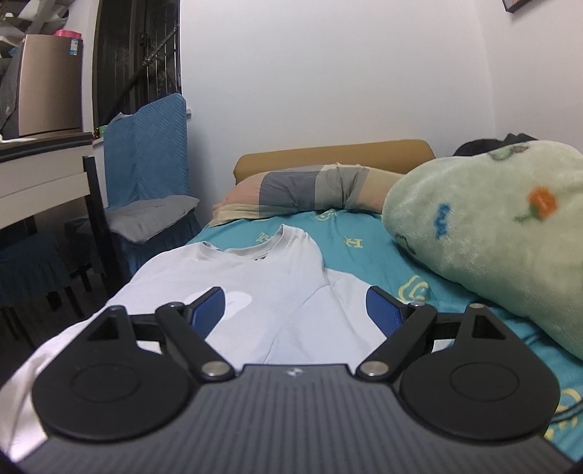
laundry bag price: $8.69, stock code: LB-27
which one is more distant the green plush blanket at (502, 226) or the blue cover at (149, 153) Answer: The more distant is the blue cover.
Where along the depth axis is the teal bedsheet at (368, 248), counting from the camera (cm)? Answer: Depth: 51.7 cm.
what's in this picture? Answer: a white garment is spread out on a bed with teal bedding, with a black gripper in the foreground and pillows further back.
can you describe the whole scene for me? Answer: it's a bedroom with pale walls and a bed covered in teal bedding, where a white garment is laid out. there's a striped pillow near the tan headboard and a big pale cushion on the right. on the left is a table edge and a chair with a blue cover, and a black gripper reaches in from the bottom.
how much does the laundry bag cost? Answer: $8.69
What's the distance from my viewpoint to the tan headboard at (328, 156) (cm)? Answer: Around 104.9 cm.
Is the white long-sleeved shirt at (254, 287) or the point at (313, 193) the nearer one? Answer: It's the white long-sleeved shirt.
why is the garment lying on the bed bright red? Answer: it's not red, it's white
